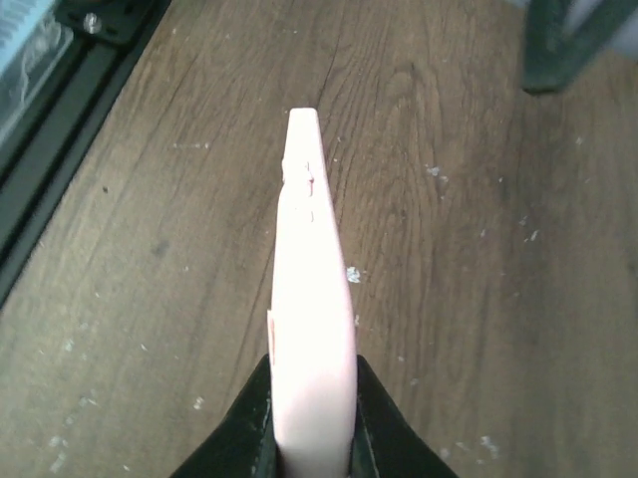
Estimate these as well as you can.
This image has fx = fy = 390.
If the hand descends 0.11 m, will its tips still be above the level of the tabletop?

yep

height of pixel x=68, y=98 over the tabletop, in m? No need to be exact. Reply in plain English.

Measured up from the tabletop, pixel x=68, y=98 is at 0.00 m.

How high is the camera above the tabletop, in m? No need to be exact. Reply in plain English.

The lens's height over the tabletop is 0.34 m.

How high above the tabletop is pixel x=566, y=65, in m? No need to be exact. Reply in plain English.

Relative to the tabletop, the height of pixel x=566, y=65 is 0.26 m.

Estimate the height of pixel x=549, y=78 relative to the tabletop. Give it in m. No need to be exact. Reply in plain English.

Relative to the tabletop, the height of pixel x=549, y=78 is 0.26 m.

